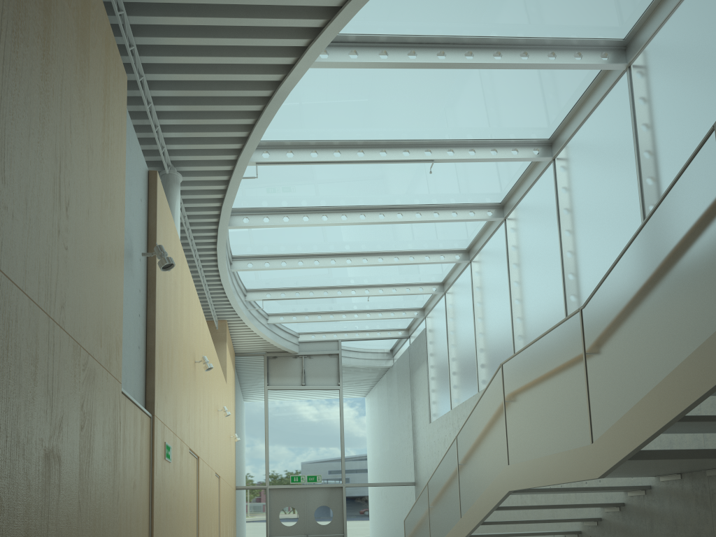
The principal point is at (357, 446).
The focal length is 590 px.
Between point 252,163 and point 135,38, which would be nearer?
point 135,38

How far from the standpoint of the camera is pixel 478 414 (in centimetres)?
650

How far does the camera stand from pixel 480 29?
5.89 meters

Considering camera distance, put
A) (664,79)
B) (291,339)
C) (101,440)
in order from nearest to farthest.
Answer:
(101,440) → (664,79) → (291,339)

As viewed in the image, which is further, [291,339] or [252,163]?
[291,339]

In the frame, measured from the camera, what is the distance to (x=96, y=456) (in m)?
3.09

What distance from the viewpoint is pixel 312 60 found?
5358mm

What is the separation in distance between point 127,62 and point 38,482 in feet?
15.1

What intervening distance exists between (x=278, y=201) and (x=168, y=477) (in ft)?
17.5

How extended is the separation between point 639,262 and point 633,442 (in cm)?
111

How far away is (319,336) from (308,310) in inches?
76.3

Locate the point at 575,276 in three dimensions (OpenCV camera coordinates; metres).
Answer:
(2.74, -2.14, 7.50)

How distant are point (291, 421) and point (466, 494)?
9290 mm

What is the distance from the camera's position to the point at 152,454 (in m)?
4.64

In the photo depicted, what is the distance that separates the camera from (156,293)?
15.9 ft

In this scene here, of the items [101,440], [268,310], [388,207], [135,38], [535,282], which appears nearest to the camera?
[101,440]

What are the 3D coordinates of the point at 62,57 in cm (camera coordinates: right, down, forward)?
(-133, -174, 267)

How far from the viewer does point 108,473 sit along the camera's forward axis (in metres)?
3.32

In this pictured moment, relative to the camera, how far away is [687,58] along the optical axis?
215 inches

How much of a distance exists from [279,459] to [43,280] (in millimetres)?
13127

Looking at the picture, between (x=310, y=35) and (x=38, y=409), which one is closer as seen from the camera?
(x=38, y=409)

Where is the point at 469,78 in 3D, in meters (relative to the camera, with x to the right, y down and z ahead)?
(1.24, -4.08, 6.59)

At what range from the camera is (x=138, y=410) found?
4.24 m
